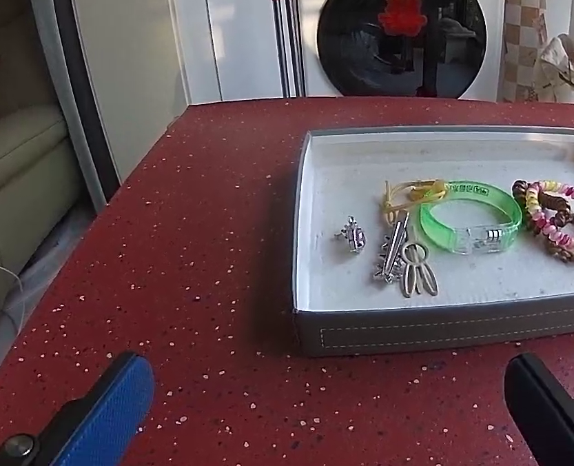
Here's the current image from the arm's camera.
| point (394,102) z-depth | 496 millimetres |
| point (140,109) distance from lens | 996 millimetres |
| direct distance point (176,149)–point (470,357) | 370 millimetres |
